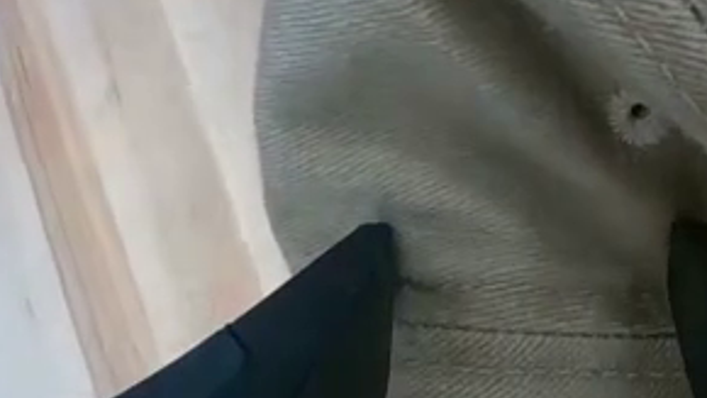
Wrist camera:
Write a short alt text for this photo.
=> A close-up of a tan fabric cap on a pale wooden surface, with dark gripper fingers at the bottom and right edges.
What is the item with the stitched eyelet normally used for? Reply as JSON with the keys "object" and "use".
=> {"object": "cap", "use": "worn on the head, often for shade from the sun"}
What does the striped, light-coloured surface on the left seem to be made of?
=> It seems to be made of wood, with strips in different pale shades.
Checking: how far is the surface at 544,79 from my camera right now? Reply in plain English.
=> Roughly 10.2 centimeters from the viewpoint.
